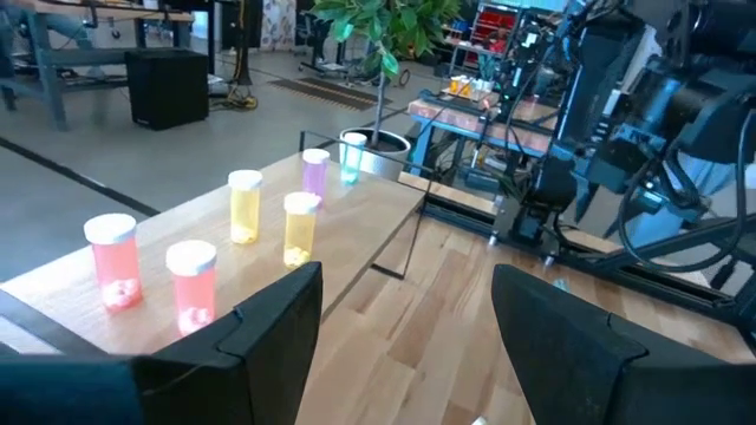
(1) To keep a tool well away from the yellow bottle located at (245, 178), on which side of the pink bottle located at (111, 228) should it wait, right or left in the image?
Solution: left
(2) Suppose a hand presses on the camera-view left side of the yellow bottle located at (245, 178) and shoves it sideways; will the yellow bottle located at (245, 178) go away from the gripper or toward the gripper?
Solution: toward the gripper
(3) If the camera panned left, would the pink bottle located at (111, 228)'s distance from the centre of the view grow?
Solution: no
